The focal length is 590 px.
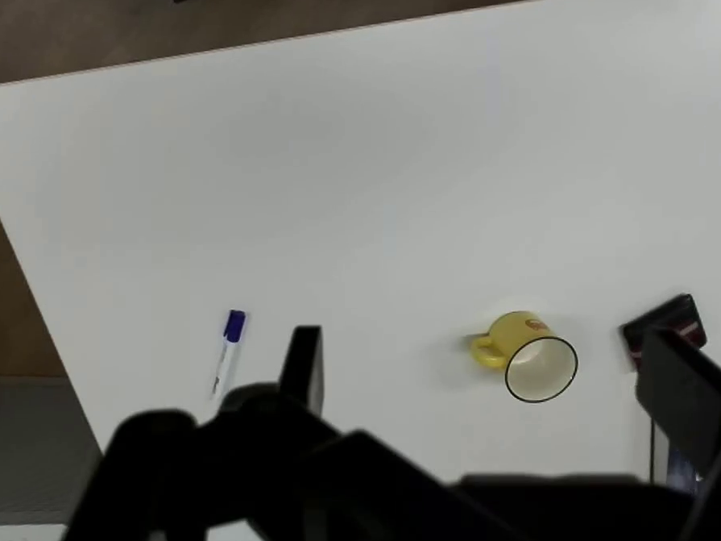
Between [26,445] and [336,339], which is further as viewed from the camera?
[26,445]

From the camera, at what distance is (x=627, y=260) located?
782 millimetres

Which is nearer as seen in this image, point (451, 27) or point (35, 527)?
point (451, 27)

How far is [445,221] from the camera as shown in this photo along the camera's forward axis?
72.0 centimetres

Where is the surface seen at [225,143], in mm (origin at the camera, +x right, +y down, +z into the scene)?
(-146, -138, 645)

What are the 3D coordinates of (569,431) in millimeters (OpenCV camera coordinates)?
(319, 246, 890)

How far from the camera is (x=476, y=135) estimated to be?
2.237 ft

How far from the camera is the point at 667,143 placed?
72.1 centimetres

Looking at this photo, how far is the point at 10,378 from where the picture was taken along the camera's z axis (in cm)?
150.5

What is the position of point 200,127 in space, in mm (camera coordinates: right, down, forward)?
(-170, -152, 636)

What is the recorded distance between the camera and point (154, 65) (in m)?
0.607

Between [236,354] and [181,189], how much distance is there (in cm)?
21.9

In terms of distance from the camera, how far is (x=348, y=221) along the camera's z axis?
701 millimetres

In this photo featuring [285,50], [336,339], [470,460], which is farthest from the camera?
[470,460]

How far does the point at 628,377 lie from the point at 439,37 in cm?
56.4

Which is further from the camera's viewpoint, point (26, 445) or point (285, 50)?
point (26, 445)

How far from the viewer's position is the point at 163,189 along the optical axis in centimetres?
65.6

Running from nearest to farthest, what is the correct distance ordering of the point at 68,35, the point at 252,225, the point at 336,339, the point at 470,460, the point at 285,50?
1. the point at 285,50
2. the point at 252,225
3. the point at 336,339
4. the point at 470,460
5. the point at 68,35

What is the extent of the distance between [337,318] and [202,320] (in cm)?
16.6

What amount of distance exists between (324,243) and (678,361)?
585 millimetres

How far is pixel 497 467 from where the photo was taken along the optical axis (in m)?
0.895

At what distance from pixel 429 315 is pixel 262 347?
0.220 metres

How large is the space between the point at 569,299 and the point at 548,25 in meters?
0.350
